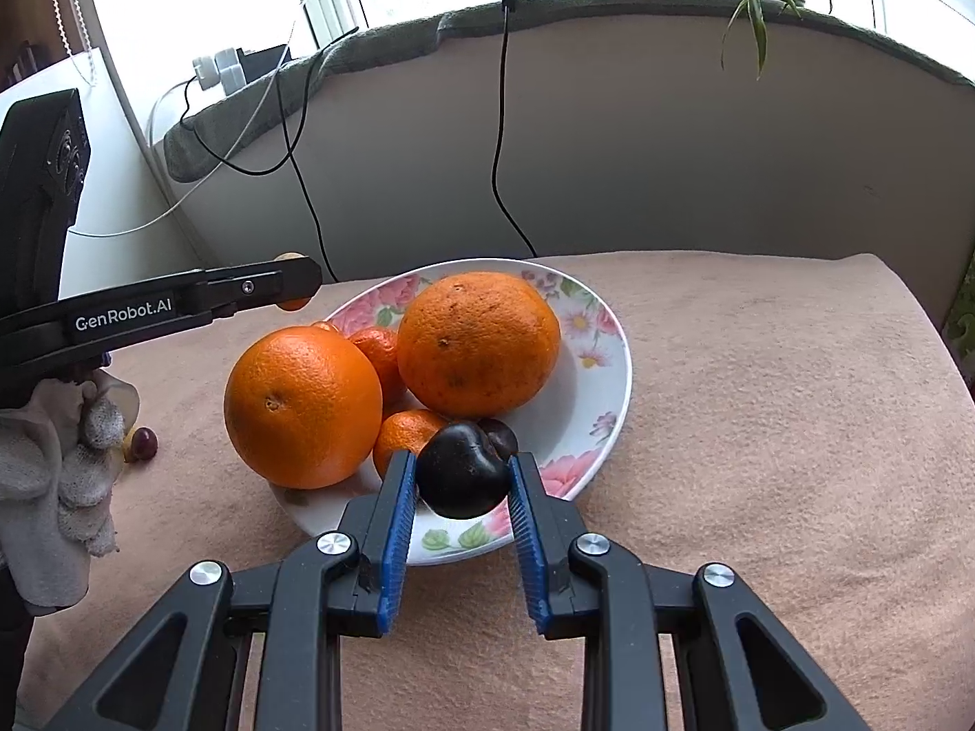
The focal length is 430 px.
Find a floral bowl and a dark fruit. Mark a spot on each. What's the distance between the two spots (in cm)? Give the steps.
Floral bowl: pixel (605, 404), depth ~ 16.0 cm
Dark fruit: pixel (461, 477), depth ~ 10.8 cm
Difference across the image ~ 5.9 cm
Depth difference = 16.0 - 10.8 = 5.2 cm
Distance = sqrt(difference across the image**2 + depth difference**2) = sqrt(5.9**2 + 5.2**2) = 7.9 cm
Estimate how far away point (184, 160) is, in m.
0.439
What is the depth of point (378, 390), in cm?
16.5
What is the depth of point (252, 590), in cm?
6.5
